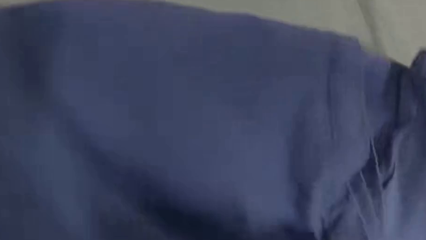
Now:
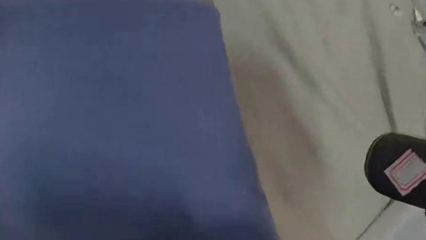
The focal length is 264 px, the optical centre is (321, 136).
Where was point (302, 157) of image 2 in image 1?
out of view
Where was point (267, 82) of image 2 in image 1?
hidden
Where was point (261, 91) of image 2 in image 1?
hidden
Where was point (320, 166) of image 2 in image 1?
out of view
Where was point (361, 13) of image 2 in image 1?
out of view
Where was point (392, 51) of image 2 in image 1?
out of view
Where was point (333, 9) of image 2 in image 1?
out of view
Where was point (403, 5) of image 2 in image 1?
out of view
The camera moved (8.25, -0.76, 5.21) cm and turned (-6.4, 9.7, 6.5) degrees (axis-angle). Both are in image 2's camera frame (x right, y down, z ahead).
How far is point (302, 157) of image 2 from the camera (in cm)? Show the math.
Match in image 1: out of view, so can't triangulate
Depth by eye ≈ 19.9 cm
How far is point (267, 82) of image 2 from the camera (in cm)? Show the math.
Match in image 1: hidden, so can't triangulate
Depth by eye ≈ 19.4 cm
